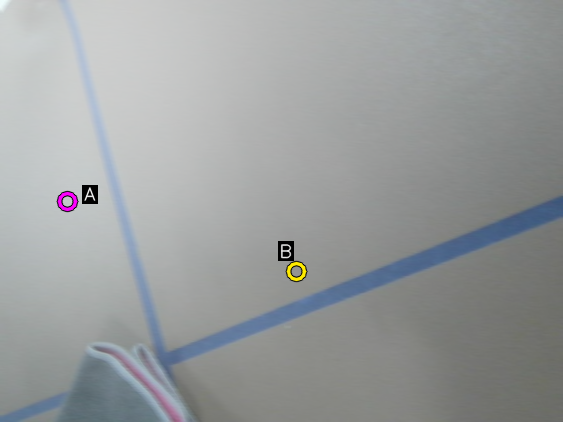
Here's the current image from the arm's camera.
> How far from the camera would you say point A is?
36.7 cm.
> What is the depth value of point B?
26.5 cm.
